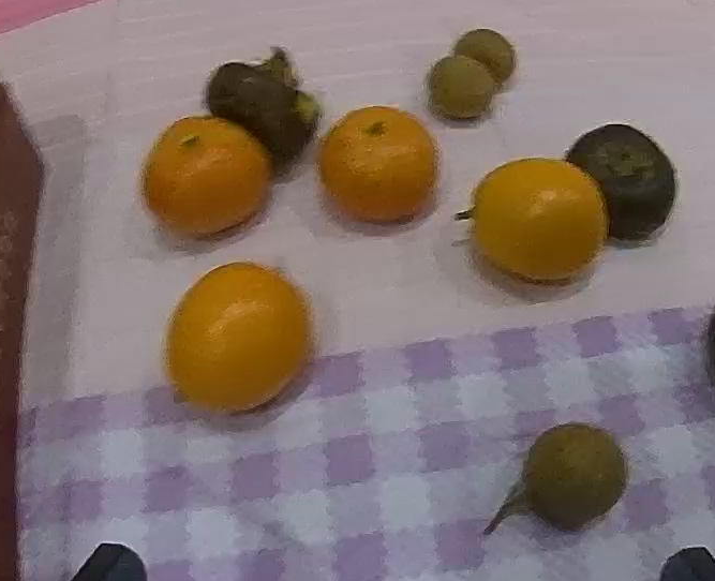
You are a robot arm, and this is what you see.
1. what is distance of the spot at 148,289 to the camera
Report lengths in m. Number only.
0.207
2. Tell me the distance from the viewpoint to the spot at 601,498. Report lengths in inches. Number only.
5.8
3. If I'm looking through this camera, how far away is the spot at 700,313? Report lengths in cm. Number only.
19.1
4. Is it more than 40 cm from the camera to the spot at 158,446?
nope
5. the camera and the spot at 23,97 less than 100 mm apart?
nope
